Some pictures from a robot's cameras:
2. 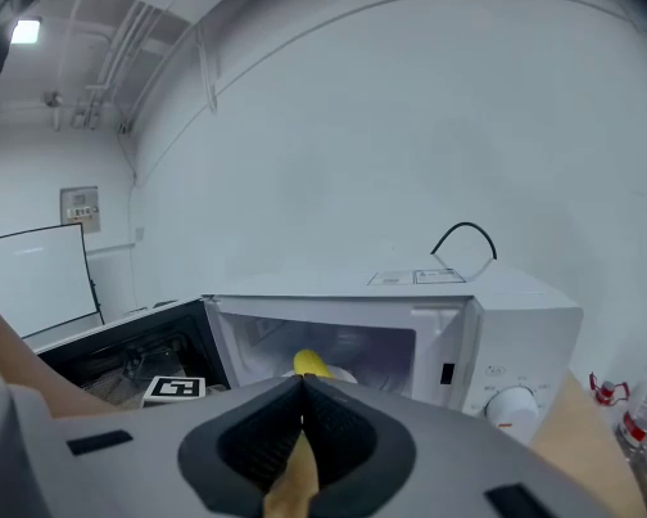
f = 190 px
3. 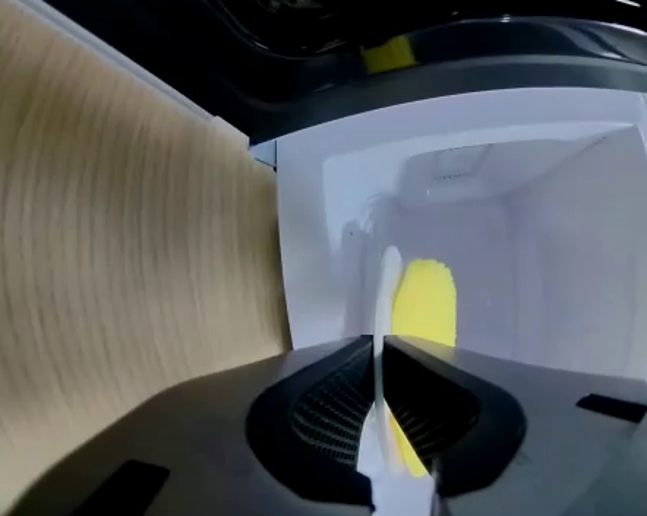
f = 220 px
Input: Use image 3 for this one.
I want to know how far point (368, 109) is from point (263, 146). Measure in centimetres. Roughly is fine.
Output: 6 cm
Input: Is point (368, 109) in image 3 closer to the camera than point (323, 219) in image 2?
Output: yes
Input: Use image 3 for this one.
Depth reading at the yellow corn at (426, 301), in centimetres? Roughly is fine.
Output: 13 cm
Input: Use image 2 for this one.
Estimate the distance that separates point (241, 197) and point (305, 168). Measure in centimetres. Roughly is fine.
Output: 36 cm
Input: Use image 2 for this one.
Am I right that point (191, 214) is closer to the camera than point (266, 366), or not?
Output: no
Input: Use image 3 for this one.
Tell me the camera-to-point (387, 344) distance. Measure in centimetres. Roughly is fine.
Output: 10 cm
